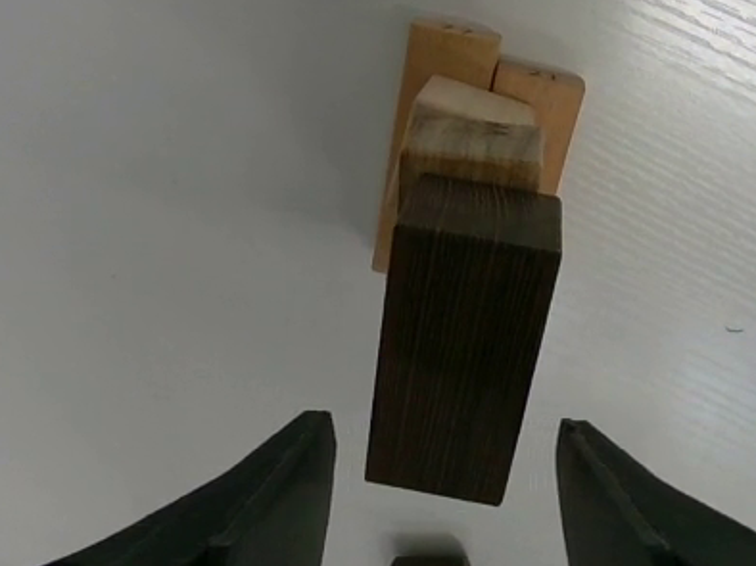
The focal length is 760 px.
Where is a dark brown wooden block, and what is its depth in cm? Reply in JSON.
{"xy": [474, 244], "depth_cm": 13.2}
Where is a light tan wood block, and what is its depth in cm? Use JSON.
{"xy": [551, 91], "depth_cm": 20.6}
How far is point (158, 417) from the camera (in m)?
0.293
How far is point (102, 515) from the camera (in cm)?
32.2
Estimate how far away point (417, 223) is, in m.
0.133
